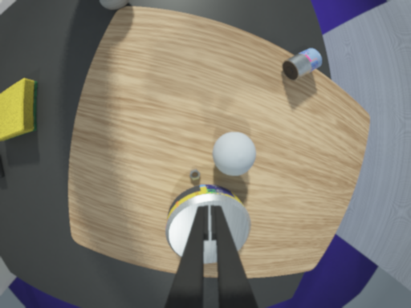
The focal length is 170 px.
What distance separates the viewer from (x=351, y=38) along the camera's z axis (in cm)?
28.8

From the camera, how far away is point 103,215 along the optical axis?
0.539ft

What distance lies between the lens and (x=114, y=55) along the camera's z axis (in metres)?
0.139

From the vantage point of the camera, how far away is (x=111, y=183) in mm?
160

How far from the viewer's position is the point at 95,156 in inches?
6.05

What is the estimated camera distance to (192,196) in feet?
0.470

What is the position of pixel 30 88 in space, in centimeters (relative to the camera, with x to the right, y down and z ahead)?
(-22.0, -8.3, 11.3)

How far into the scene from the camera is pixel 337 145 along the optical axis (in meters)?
0.190

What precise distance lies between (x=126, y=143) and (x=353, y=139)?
0.321 m

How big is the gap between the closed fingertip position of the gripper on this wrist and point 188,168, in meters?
0.078

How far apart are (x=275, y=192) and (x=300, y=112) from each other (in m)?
0.101

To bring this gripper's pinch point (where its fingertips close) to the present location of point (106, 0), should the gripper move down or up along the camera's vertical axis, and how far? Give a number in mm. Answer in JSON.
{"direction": "up", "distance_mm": 196}

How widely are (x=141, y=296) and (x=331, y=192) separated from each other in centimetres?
34.8

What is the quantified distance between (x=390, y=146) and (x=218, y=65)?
19.42 inches

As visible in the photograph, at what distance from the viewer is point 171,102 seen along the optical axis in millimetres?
156

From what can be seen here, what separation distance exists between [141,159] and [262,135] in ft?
0.423

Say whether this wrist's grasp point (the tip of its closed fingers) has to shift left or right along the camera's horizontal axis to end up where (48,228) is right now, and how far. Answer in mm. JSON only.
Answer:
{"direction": "left", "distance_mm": 243}

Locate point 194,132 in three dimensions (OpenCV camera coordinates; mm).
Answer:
(-11, -21, 163)

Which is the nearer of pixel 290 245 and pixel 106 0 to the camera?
pixel 106 0

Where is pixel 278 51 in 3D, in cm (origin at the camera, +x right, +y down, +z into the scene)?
(8.7, -12.2, 16.0)

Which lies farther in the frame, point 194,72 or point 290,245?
point 290,245

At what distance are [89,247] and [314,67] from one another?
0.370 m

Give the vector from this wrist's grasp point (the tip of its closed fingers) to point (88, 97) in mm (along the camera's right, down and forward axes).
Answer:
(-129, -94, 48)

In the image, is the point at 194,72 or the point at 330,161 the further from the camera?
the point at 330,161

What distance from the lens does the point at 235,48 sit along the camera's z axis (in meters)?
0.154

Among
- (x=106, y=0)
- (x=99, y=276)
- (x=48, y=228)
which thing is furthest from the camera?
(x=99, y=276)

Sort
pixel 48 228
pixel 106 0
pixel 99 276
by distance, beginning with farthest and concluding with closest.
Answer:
pixel 99 276
pixel 48 228
pixel 106 0
